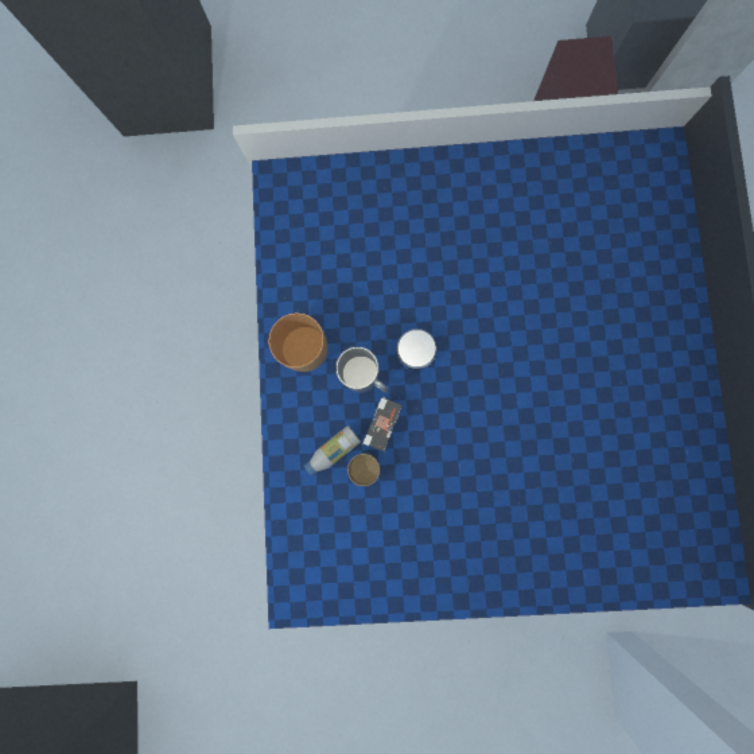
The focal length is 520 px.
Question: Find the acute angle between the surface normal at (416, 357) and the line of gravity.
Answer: 0°

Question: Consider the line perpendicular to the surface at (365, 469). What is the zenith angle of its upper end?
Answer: 0°

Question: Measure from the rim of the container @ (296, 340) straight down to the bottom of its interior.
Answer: 0.102 m

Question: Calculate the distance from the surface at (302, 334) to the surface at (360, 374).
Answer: 0.156 m

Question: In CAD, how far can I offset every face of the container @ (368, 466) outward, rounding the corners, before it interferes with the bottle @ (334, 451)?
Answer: 0.016 m

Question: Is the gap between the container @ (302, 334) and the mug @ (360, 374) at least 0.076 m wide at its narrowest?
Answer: no

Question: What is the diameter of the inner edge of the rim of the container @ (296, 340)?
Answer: 0.106 m

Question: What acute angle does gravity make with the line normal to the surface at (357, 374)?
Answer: 0°

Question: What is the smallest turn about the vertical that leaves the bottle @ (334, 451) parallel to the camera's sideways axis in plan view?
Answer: 39°

